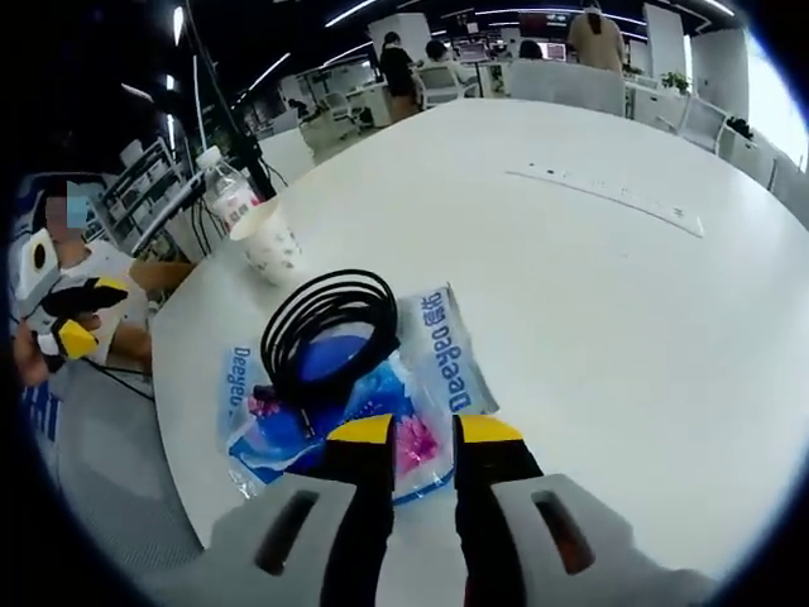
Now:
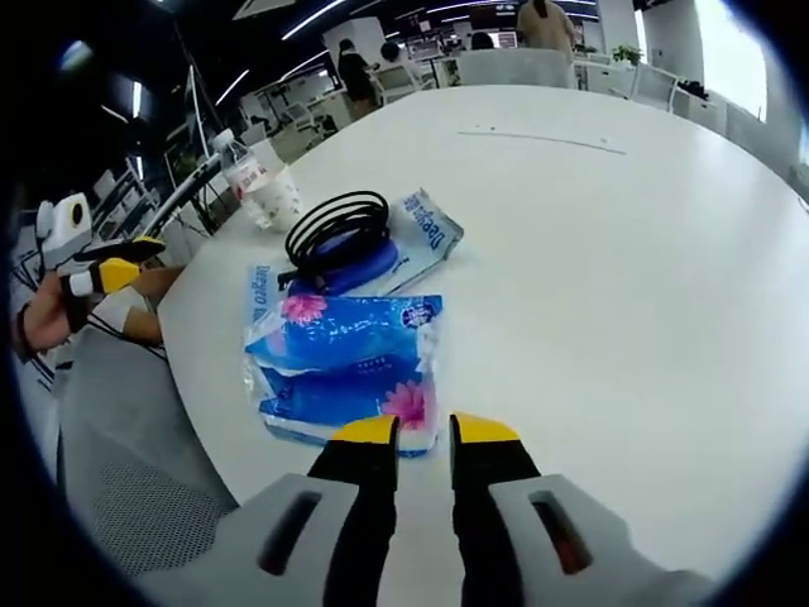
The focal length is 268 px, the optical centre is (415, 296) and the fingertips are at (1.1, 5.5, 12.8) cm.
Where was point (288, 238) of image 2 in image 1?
[266, 332]
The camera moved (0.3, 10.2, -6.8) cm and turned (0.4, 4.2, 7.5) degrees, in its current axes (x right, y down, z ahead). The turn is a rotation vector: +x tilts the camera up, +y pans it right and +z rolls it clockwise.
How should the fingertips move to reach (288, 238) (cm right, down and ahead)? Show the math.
Match in image 1: (266, 332)
Lens distortion: too large to triangulate
Depth by eye ≈ 23.7 cm
Right of the camera ≈ -12.4 cm
Down from the camera ≈ -5.7 cm
From the fingertips = (right, down, depth) − fingertips = (-12.4, -5.7, 23.7) − (1.1, 5.5, 12.8) = (-13.5, -11.2, 10.9) cm
Between the fingers? no
